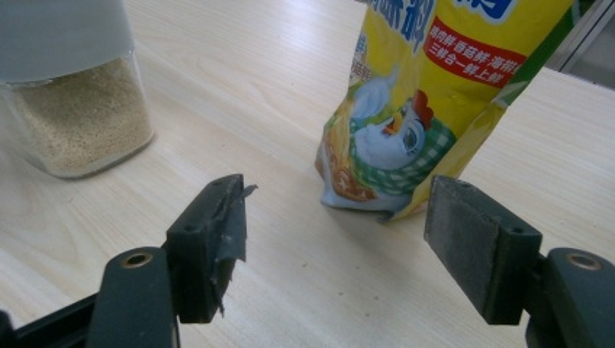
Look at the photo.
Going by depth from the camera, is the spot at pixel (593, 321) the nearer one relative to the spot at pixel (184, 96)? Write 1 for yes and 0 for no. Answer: 1
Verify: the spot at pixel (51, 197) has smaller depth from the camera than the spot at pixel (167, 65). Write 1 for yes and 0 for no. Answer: 1
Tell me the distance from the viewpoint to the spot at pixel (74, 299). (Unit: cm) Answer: 14.6
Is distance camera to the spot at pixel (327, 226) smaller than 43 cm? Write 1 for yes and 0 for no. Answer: 1
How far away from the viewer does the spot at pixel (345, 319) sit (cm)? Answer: 15.6
